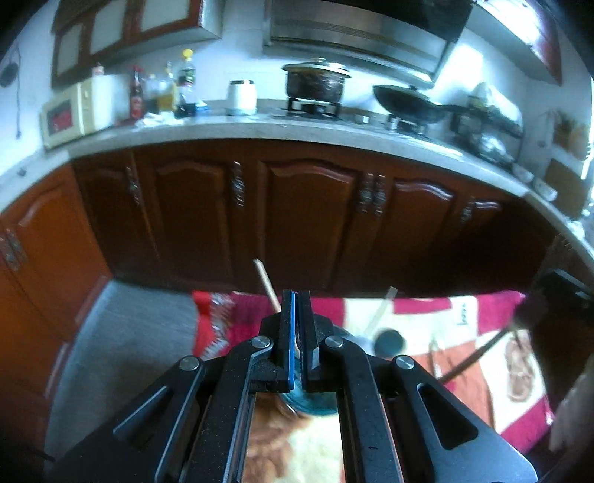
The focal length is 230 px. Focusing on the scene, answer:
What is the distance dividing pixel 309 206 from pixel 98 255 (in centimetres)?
104.4

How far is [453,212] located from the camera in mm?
709

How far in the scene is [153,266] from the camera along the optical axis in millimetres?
892

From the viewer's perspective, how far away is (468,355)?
1.140 feet

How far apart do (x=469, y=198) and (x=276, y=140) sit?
0.73 m

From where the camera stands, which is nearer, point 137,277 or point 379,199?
point 379,199

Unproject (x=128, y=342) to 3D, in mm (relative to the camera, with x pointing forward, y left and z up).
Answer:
(767, 751, -450)

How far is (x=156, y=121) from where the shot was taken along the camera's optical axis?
0.62m

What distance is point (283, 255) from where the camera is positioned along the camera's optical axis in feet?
2.77

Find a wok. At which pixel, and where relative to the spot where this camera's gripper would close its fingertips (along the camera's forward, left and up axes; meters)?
[405,102], offset (0.520, -0.410, 0.552)

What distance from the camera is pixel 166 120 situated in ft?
2.05

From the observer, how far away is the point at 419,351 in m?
0.37

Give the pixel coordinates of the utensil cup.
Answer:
(367, 340)

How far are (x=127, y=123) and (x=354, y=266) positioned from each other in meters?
1.16

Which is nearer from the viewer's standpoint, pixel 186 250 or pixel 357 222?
pixel 357 222

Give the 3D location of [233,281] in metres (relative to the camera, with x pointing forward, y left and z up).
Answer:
(0.941, 0.254, -0.161)

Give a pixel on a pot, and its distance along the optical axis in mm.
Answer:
[315, 79], 611 mm

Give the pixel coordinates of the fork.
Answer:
(479,353)

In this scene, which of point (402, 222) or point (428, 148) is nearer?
point (428, 148)

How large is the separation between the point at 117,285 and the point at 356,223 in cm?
126.9

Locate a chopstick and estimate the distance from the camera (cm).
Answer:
(267, 282), 22.2 cm

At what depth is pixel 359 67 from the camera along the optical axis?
2.789 ft

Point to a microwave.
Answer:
[70, 111]
